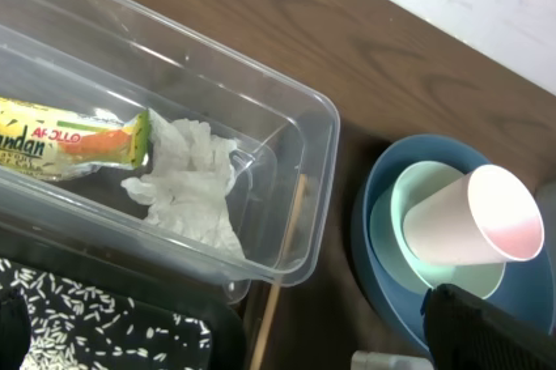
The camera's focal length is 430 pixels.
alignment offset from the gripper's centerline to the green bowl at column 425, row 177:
175 millimetres right and 104 millimetres down
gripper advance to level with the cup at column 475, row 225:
183 millimetres
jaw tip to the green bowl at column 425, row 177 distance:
326 millimetres
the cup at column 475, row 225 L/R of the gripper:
right
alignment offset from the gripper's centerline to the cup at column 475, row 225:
183 millimetres right and 106 millimetres down
